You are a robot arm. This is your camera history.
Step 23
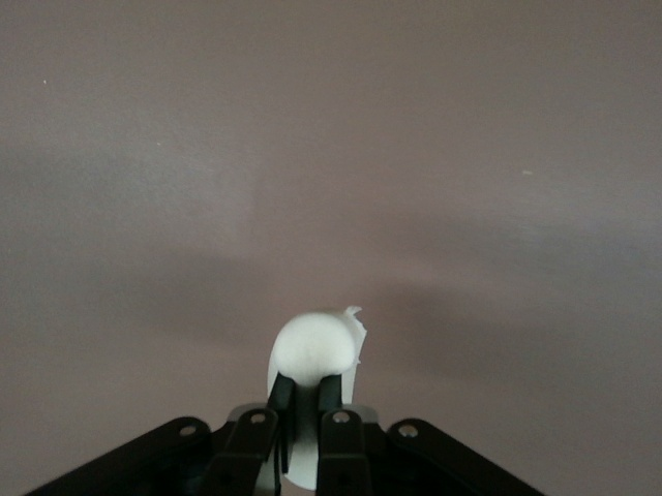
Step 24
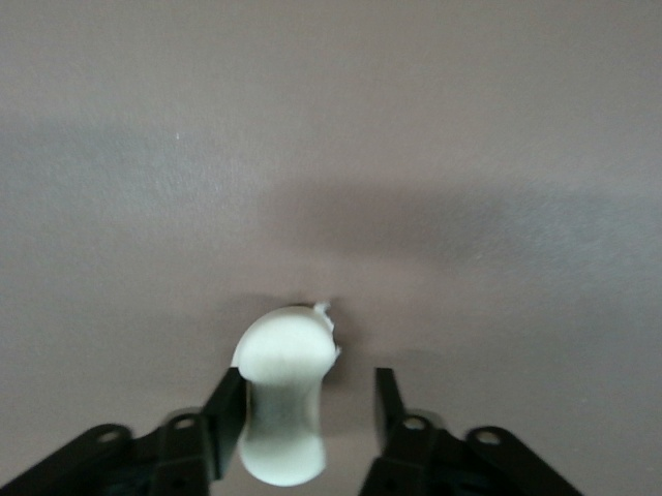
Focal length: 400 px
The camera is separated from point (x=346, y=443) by 18.2 cm.
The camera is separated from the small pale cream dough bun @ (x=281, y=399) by 14.6 cm.
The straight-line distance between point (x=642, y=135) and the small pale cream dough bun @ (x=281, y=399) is 17.7 cm.
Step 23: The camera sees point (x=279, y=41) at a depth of 27.0 cm.
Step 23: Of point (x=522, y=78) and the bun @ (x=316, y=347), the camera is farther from point (x=522, y=78).
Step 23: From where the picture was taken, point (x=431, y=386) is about 29.6 cm away.
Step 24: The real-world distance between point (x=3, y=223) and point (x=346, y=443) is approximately 17.7 cm.
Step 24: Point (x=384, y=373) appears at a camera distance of 15.4 cm.
